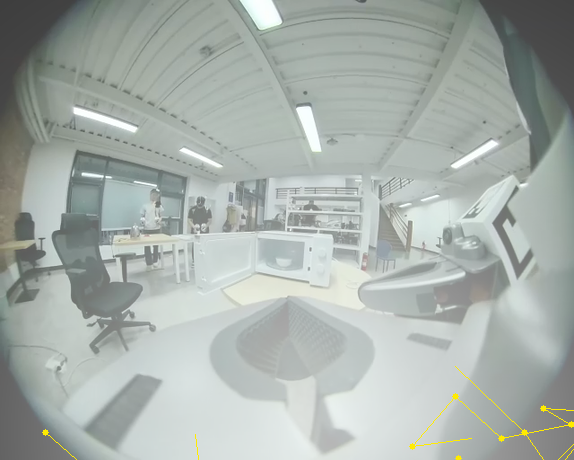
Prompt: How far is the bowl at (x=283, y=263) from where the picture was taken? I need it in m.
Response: It's about 0.81 meters away.

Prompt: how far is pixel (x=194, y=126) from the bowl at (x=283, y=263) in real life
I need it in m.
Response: Somewhere around 3.06 meters.

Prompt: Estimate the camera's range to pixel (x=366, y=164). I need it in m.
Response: About 3.27 meters.

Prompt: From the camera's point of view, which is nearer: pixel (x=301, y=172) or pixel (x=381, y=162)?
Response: Pixel (x=381, y=162) is closer.

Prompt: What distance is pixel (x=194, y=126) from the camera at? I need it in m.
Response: 1.97 meters.

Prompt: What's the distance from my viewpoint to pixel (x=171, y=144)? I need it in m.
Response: Maybe 2.37 meters.

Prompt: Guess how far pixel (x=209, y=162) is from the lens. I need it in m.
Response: I'd estimate 2.87 meters.

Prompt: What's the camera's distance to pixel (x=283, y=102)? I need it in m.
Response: Approximately 1.39 meters.

